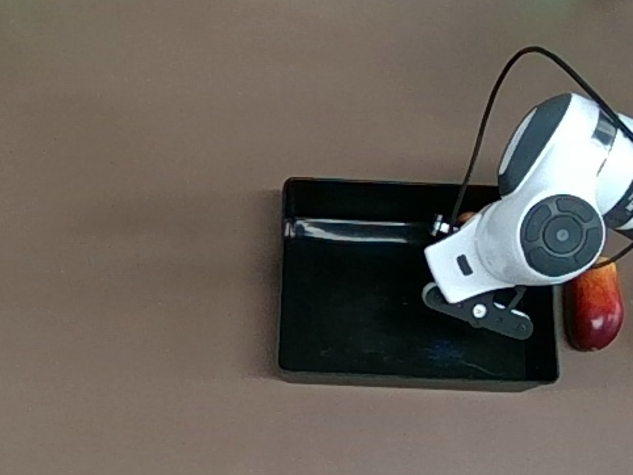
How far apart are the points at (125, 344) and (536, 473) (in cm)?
52.6
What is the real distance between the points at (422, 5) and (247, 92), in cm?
28.8
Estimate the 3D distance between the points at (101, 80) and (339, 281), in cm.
44.2
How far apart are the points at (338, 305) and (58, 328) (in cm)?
35.7
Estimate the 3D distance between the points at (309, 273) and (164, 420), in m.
0.26
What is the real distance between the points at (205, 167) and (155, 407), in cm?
33.1
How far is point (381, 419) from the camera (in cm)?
105.3
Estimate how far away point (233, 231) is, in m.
1.13
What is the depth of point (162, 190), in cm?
114.9
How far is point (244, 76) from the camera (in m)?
1.21
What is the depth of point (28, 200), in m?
1.14
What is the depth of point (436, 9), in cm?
123.7
